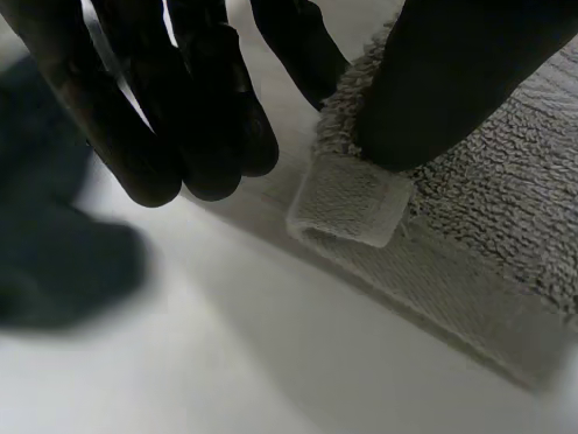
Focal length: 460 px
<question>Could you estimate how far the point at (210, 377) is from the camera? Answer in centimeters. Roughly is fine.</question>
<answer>20 centimeters</answer>
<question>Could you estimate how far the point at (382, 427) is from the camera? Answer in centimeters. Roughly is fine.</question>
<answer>18 centimeters</answer>
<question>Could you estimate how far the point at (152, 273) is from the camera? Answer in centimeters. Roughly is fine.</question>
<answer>23 centimeters</answer>
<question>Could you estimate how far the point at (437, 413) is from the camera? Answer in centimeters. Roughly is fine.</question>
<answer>18 centimeters</answer>
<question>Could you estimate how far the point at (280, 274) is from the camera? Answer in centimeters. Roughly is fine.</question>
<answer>21 centimeters</answer>
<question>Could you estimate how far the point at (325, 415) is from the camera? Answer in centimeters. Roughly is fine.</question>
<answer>18 centimeters</answer>
